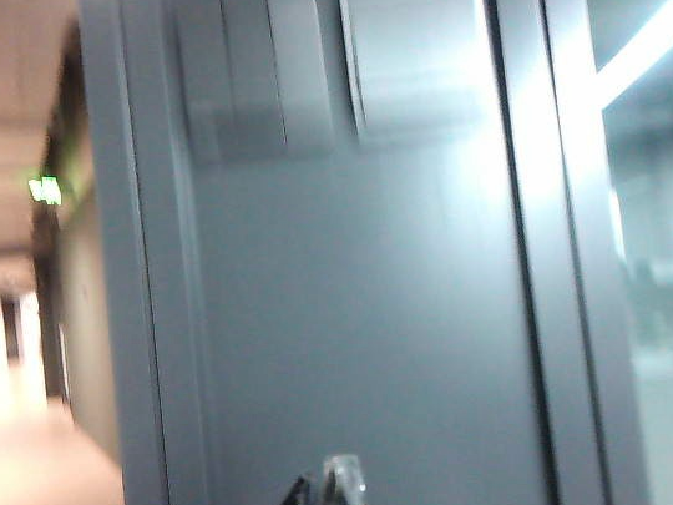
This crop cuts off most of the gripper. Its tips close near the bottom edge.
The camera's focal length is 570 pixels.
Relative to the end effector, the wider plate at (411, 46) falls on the right.
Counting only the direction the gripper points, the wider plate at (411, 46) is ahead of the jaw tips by 12.5 inches.
